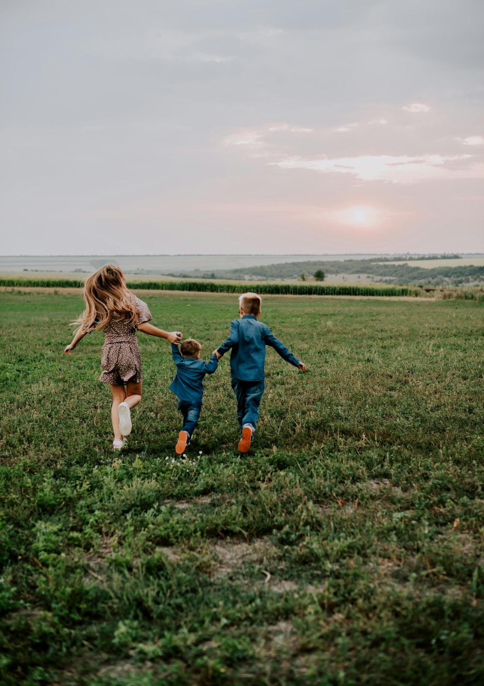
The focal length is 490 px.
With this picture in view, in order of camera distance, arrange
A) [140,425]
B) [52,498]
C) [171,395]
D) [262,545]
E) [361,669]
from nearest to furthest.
[361,669] → [262,545] → [52,498] → [140,425] → [171,395]

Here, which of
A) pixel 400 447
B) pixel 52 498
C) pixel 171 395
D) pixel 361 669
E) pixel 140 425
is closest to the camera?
pixel 361 669

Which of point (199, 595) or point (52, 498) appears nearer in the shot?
point (199, 595)

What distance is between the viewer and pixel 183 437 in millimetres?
5945

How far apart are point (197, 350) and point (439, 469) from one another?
318cm

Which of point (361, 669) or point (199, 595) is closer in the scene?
point (361, 669)

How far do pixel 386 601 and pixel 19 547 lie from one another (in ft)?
9.46

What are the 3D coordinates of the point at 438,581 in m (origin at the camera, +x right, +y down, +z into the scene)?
(1.39, 1.69, 3.47)

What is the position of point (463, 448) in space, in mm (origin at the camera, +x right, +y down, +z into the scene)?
(2707, 1290, 5996)

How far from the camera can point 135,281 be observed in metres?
73.4

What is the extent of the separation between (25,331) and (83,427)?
13361mm

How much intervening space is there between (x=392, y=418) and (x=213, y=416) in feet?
9.12

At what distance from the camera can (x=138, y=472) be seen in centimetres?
539

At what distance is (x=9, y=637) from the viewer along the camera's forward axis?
3043 millimetres

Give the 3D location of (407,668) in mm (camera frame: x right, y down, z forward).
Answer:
(898, 1767, 2664)

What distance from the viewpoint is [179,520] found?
14.3 ft

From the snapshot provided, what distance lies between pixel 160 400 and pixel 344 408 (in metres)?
3.23

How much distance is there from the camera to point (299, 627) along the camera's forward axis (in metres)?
3.01

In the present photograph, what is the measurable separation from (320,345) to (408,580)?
38.8 feet

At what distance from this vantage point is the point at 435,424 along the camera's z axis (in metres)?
7.11

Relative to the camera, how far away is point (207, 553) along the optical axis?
3.86 meters

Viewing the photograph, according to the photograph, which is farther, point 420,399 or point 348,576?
point 420,399

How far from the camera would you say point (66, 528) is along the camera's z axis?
4340 millimetres
